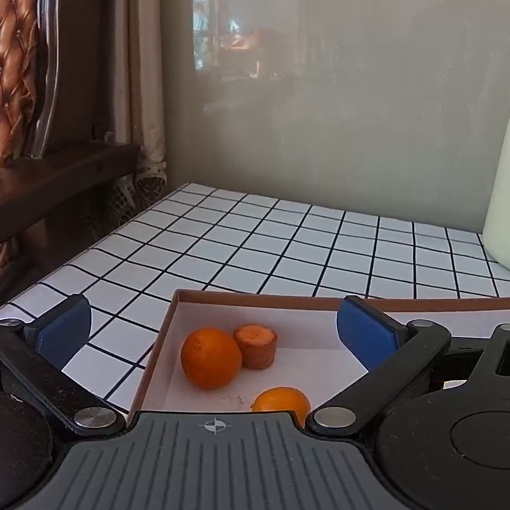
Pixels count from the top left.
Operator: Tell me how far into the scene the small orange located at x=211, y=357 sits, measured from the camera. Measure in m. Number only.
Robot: 0.243
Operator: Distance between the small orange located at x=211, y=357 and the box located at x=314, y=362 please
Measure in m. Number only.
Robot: 0.082
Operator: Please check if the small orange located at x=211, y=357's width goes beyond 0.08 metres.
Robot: no
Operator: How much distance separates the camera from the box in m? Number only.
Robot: 0.273
